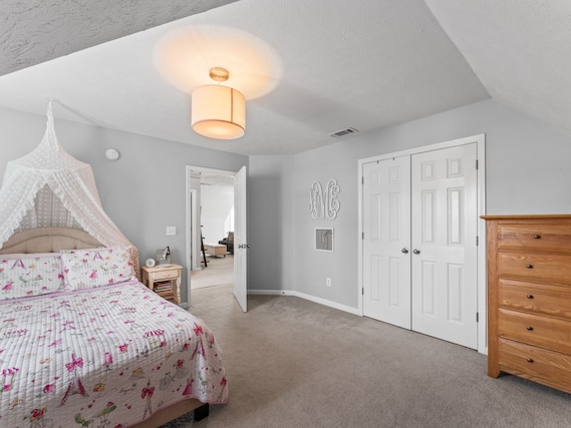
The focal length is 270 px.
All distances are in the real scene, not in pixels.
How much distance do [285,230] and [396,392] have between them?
3074mm

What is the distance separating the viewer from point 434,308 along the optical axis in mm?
3117

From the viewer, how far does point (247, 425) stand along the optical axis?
1.76 m

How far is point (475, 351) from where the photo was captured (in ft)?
9.16

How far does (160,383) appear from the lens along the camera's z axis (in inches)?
63.8

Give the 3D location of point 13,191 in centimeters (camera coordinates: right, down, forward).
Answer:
(-255, -21, 247)

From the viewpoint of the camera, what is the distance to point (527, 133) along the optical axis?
256 cm

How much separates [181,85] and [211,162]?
2100 millimetres

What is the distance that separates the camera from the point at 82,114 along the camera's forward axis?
2.98m

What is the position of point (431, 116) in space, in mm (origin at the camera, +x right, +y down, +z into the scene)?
(1639, -1101, 3162)

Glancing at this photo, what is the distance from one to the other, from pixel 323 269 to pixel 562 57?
3.44 metres

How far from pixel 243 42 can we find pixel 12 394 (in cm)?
224

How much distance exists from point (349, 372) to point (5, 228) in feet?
10.9

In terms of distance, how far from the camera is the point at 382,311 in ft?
11.7

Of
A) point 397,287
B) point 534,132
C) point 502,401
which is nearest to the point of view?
point 502,401

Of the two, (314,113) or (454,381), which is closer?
(454,381)

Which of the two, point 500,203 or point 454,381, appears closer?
point 454,381

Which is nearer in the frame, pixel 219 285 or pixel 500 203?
pixel 500 203

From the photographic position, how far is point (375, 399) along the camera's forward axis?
6.70ft

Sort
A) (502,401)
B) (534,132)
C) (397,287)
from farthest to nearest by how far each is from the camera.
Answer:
(397,287) > (534,132) > (502,401)

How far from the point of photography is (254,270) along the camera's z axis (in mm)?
4920

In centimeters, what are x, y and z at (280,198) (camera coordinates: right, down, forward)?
(-10, -27, 492)

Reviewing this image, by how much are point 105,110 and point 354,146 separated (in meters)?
3.10
